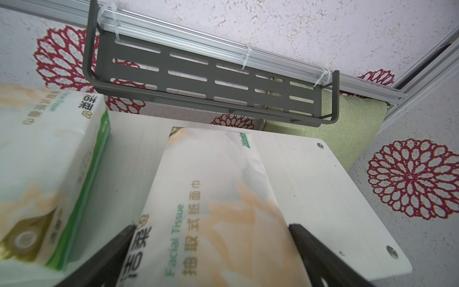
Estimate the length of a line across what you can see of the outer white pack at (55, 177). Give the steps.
Actual span ~ 12.6 cm
Endpoints: (55, 90), (55, 269)
Apparent span = 269 - 90 = 179 px
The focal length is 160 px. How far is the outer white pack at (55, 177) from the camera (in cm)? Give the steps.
Depth = focal length * actual span / apparent span = 160 * 12.6 / 179 = 11.3 cm
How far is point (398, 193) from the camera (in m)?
0.494
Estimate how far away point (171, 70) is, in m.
0.293
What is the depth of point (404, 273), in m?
0.174
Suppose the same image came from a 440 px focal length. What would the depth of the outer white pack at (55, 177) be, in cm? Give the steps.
Depth = focal length * actual span / apparent span = 440 * 12.6 / 179 = 31.0 cm
